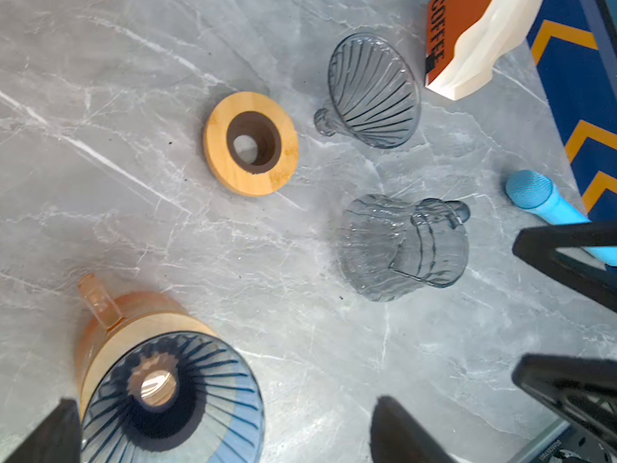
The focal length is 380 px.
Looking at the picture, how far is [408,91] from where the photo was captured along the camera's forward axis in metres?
0.410

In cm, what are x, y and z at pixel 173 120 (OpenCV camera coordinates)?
(-13.5, -10.3, 35.3)

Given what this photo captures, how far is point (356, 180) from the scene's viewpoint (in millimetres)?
465

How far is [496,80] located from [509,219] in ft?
0.638

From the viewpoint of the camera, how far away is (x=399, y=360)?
47.2cm

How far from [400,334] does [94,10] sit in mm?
461

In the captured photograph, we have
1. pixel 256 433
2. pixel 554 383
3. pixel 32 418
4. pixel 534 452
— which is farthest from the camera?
pixel 534 452

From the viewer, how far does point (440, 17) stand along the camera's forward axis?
52.9cm

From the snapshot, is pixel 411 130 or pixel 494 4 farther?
pixel 494 4

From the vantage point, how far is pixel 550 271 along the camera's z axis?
212 mm

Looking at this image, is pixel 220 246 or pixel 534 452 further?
pixel 534 452

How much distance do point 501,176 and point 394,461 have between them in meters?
0.573

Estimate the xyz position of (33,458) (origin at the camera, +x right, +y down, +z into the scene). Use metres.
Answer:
(-0.051, 0.040, 0.065)

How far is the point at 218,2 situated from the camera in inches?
15.39

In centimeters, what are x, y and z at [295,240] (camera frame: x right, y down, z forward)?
(-1.8, 0.8, 41.4)

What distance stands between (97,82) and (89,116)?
0.108ft

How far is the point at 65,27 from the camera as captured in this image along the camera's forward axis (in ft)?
0.999

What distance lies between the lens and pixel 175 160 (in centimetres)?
35.1

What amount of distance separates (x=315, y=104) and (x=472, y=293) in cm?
30.2

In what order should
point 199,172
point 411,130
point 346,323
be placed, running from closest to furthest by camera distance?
point 199,172, point 411,130, point 346,323

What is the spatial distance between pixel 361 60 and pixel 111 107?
254 mm

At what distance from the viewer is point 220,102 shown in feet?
1.250

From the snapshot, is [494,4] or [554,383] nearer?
[554,383]
